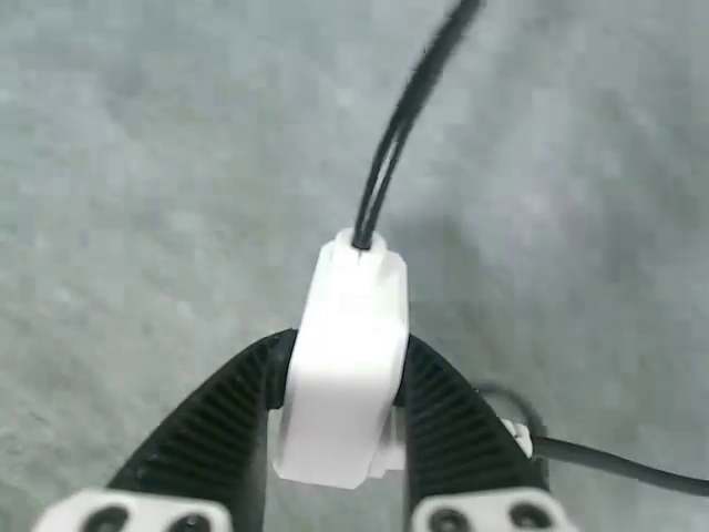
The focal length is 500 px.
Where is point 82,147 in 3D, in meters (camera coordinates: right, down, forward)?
(-0.071, -0.030, 0.126)

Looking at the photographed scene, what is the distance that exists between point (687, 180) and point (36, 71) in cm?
17.3

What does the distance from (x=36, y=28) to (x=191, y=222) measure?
56mm

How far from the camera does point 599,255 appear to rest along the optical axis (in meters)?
0.150

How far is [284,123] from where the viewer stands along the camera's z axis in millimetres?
127

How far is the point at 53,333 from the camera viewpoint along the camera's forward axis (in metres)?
0.146

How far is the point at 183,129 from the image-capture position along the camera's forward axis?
0.126 m

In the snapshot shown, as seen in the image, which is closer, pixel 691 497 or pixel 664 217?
pixel 664 217

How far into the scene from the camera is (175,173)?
131mm

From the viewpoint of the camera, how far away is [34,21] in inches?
4.49

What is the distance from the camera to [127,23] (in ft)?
0.379

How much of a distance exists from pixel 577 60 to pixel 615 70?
0.011 metres

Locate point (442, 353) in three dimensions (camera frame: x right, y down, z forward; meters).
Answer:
(0.025, 0.028, 0.160)

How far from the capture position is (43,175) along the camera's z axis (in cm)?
12.8

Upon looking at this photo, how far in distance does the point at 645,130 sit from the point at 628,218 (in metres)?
0.025

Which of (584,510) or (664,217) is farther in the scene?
(584,510)

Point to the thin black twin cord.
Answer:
[404, 122]

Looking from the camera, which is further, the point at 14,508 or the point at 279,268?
the point at 14,508

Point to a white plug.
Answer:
(345, 293)
